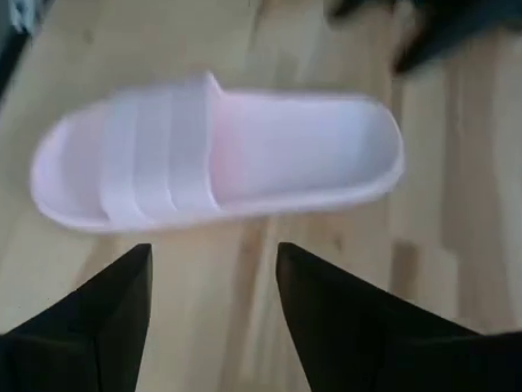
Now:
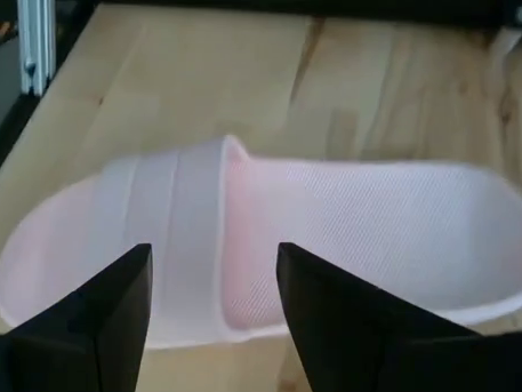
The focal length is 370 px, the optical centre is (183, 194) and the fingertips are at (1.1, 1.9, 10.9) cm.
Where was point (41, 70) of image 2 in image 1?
[30, 5]
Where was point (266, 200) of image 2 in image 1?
[236, 123]
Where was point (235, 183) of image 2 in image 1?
[215, 112]
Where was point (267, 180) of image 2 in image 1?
[236, 107]
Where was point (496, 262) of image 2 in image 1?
[374, 159]
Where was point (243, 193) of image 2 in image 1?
[221, 119]
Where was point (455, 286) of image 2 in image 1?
[349, 172]
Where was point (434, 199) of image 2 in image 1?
[343, 121]
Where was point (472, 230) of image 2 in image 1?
[364, 141]
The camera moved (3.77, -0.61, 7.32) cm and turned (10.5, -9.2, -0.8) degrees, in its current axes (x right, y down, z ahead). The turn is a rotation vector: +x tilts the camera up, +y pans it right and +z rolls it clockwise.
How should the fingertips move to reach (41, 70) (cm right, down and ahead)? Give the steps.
Same point in image 1: (30, 5)
Lens distortion: small
With the camera's turn undone = (30, 5) rotated by (-10.5, 9.2, 0.8) degrees = (106, 89)
Disparity in x = 106 - 41 = 65 px
Pixels from centre = 106 - 183 = -77 px
Depth = (focal length * move right - pixels from centre * move ahead) / disparity = (370 * 3.77 - (-77) * 7.32) / 65 = (1394.9 - (-563.64)) / 65 = 1958.54 / 65 = 30.1 cm
Right of the camera ~ -11.6 cm
Down from the camera ~ -10.2 cm
From the fingertips = (right, down, depth) - fingertips = (-11.6, -10.2, 30.1) - (1.1, 1.9, 10.9) = (-12.7, -12.1, 19.2) cm
Between the fingers? no
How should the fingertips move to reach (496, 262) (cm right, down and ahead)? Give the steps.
Same point in image 1: (374, 159)
Lens distortion: small
With the camera's turn undone = (374, 159) rotated by (-10.5, 9.2, 0.8) degrees = (457, 230)
Disparity in x = 457 - 496 = -39 px
Pixels from centre = 457 - 183 = 274 px
Depth = (focal length * move right - pixels from centre * move ahead) / disparity = (370 * 3.77 - 274 * 7.32) / (-39) = (1394.9 - 2005.68) / (-39) = -610.78 / (-39) = 15.7 cm
Right of the camera ~ 13.4 cm
Down from the camera ~ 3.0 cm
From the fingertips = (right, down, depth) - fingertips = (13.4, 3.0, 15.7) - (1.1, 1.9, 10.9) = (12.3, 1.1, 4.8) cm
Between the fingers? no
